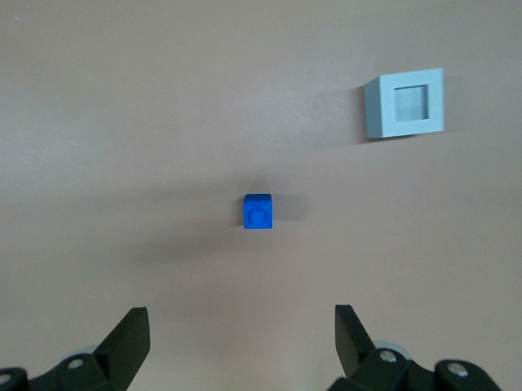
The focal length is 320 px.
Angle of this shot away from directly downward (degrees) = 9
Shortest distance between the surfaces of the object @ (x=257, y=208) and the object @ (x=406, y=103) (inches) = 7.5
